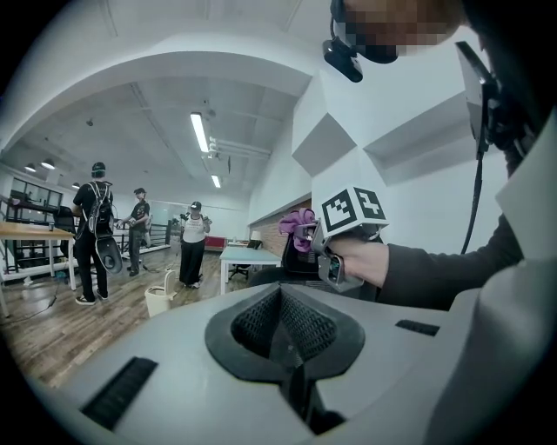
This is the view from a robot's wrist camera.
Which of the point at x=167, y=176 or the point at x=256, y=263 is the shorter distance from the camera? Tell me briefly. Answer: Should be the point at x=256, y=263.
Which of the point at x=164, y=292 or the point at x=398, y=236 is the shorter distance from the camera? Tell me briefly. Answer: Should be the point at x=398, y=236.
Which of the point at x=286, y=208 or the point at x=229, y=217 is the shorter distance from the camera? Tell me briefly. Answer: Should be the point at x=286, y=208.
